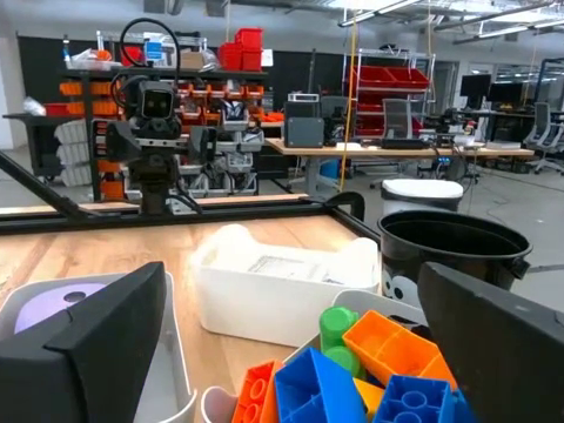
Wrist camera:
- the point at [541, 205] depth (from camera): 418 centimetres
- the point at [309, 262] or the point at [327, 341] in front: the point at [327, 341]
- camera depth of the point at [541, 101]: 505 centimetres
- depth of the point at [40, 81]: 394 centimetres
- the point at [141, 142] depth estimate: 55 centimetres
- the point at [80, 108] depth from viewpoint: 250 centimetres
